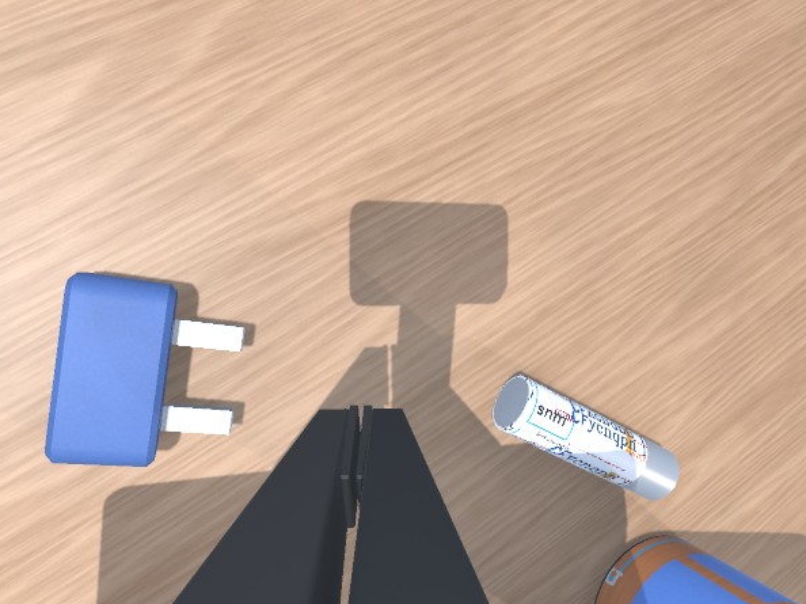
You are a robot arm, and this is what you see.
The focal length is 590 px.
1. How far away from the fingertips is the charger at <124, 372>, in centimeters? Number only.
7.1
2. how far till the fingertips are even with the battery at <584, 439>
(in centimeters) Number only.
6.1
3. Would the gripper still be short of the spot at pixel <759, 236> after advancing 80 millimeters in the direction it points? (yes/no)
Yes
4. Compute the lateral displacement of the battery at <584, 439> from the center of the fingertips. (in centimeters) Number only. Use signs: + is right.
6.1
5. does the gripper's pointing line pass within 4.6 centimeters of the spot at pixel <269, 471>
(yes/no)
No
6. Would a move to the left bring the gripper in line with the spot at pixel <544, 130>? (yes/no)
No
